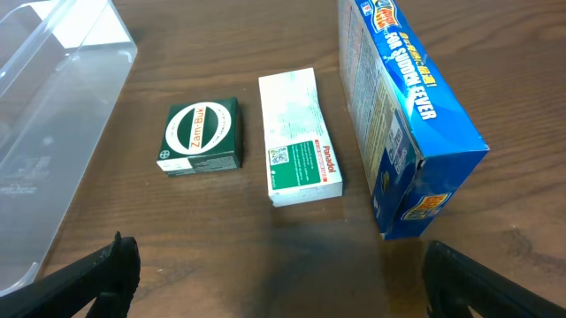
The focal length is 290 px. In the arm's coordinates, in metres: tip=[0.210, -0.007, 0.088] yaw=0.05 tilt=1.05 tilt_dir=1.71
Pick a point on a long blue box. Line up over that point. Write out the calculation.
Long blue box: at (402, 105)
Spot straight below the gripper: (304, 307)
Gap right in the image ≈ 0.053 m
Gap up in the image ≈ 0.063 m
Image right, in the arm's axes = (cos(yaw), sin(yaw)) = (cos(0.05), sin(0.05)) = (0.999, 0.050)
Image up, in the arm's axes = (-sin(yaw), cos(yaw)) = (-0.050, 0.999)
Move = gap right * image right + gap up * image up = 0.053 * (0.999, 0.050) + 0.063 * (-0.050, 0.999) = (0.050, 0.066) m
New position = tip + move = (0.210, -0.007) + (0.050, 0.066) = (0.260, 0.059) m
Length of the move = sqrt(0.050^2 + 0.066^2) = 0.083 m
Lined up before the move (within 0.02 m)? 0.083 >= 0.02, so no
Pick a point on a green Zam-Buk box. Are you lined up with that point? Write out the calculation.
Green Zam-Buk box: at (203, 133)
Spot straight below the gripper: (304, 307)
Gap right in the image ≈ -0.074 m
Gap up in the image ≈ 0.124 m
Image right, in the arm's axes = (cos(yaw), sin(yaw)) = (cos(0.05), sin(0.05)) = (0.999, 0.050)
Image up, in the arm's axes = (-sin(yaw), cos(yaw)) = (-0.050, 0.999)
Move = gap right * image right + gap up * image up = -0.074 * (0.999, 0.050) + 0.124 * (-0.050, 0.999) = (-0.080, 0.120) m
New position = tip + move = (0.210, -0.007) + (-0.080, 0.120) = (0.130, 0.113) m
Length of the move = sqrt((-0.080)^2 + 0.120^2) = 0.144 m
Lined up (within 0.02 m)? 0.144 >= 0.02, so no
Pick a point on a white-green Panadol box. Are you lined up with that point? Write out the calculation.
White-green Panadol box: at (301, 137)
Spot straight below the gripper: (304, 307)
Gap right in the image ≈ 0.005 m
Gap up in the image ≈ 0.111 m
Image right, in the arm's axes = (cos(yaw), sin(yaw)) = (cos(0.05), sin(0.05)) = (0.999, 0.050)
Image up, in the arm's axes = (-sin(yaw), cos(yaw)) = (-0.050, 0.999)
Move = gap right * image right + gap up * image up = 0.005 * (0.999, 0.050) + 0.111 * (-0.050, 0.999) = (-0.001, 0.111) m
New position = tip + move = (0.210, -0.007) + (-0.001, 0.111) = (0.209, 0.104) m
Length of the move = sqrt((-0.001)^2 + 0.111^2) = 0.111 m
Lined up (within 0.02 m)? 0.111 >= 0.02, so no
